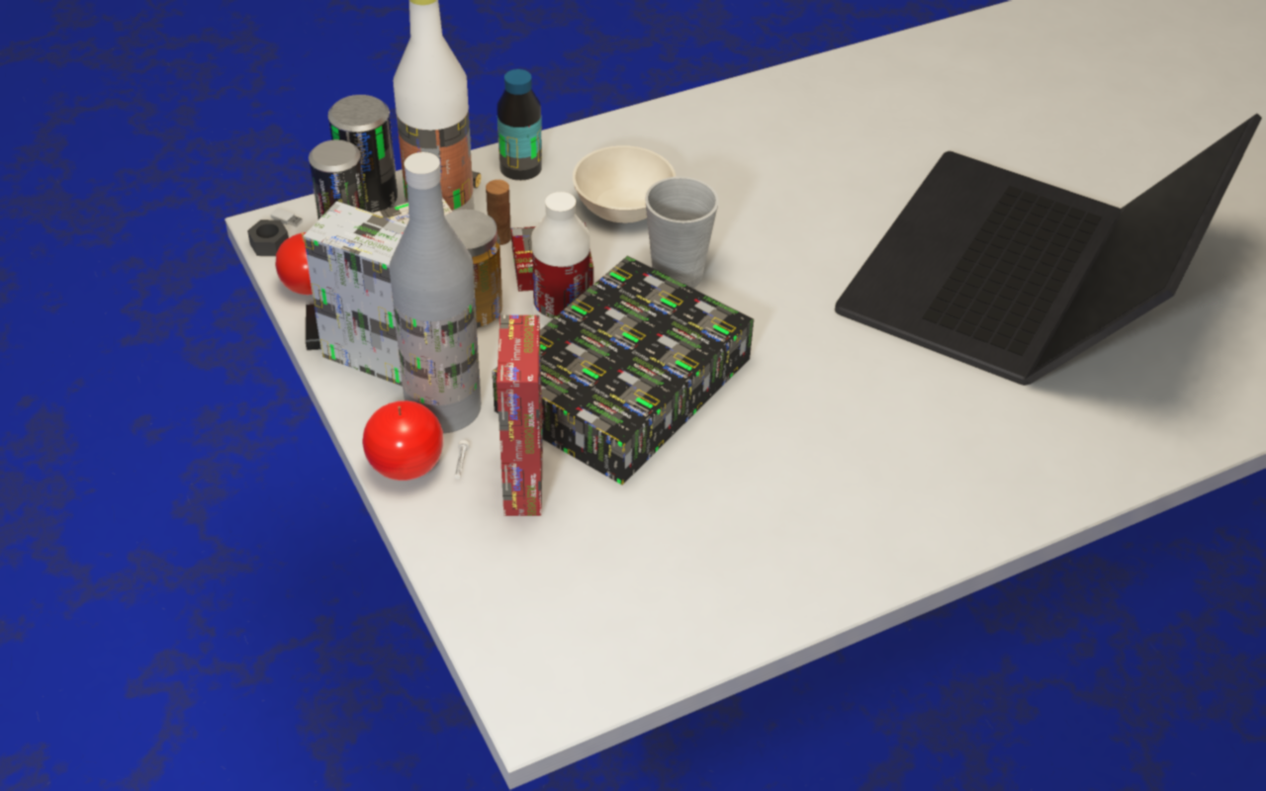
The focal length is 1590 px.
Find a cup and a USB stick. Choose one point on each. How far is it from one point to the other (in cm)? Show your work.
Cup: pixel (680, 238), depth ≈ 165.1 cm
USB stick: pixel (286, 217), depth ≈ 177.6 cm
Gap across the image ≈ 43.9 cm
Depth gap = 177.6 − 165.1 = 12.5 cm
Total distance = √(gap across the image² + depth gap²) = √(43.9² + 12.5²) = 45.6 cm
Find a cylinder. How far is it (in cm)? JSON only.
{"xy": [499, 208], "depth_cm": 172.4}
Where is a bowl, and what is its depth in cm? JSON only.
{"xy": [619, 181], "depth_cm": 183.3}
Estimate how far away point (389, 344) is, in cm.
156.7
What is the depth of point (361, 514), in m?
2.45
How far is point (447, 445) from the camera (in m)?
1.55
